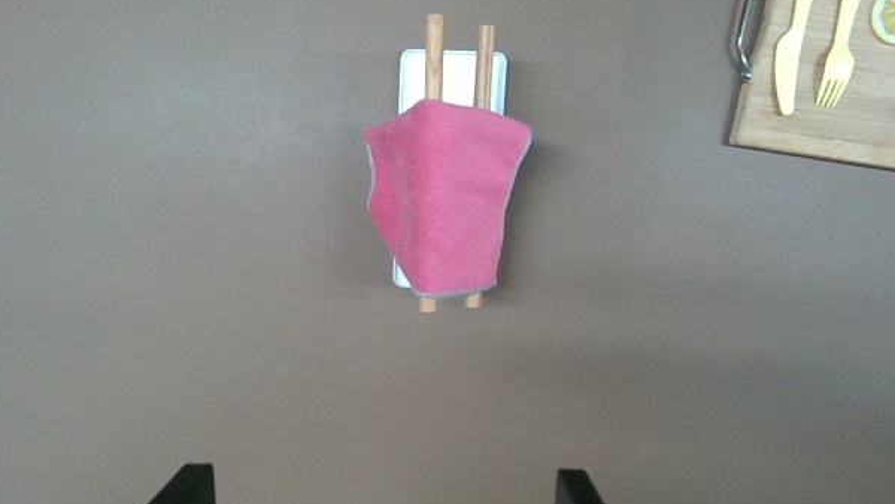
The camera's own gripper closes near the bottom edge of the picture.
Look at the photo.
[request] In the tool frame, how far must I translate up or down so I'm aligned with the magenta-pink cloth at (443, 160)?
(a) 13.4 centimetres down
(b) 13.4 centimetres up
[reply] b
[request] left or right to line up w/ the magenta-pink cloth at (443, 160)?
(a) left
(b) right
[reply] b
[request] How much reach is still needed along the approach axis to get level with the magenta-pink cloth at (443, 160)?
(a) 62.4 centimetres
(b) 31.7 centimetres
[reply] b
